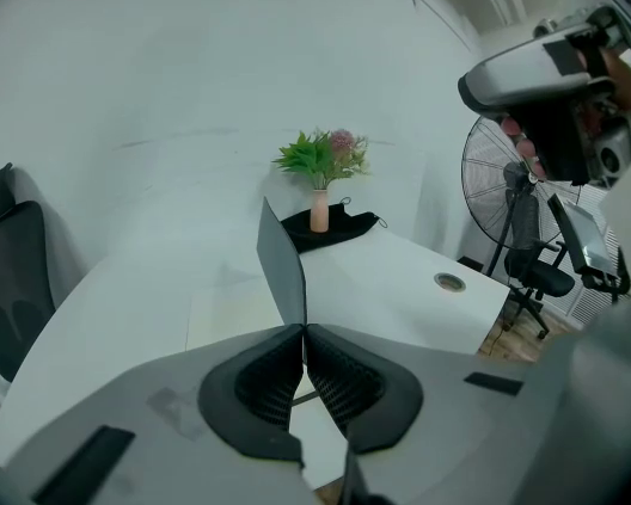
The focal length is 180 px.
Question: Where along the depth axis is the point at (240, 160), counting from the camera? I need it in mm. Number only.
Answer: 460

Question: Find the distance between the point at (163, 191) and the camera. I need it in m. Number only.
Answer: 0.386

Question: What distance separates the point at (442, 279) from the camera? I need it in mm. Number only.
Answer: 331

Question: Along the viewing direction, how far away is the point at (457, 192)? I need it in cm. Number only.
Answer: 118.9

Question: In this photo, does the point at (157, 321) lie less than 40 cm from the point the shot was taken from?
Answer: Yes

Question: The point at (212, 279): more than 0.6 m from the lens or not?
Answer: No

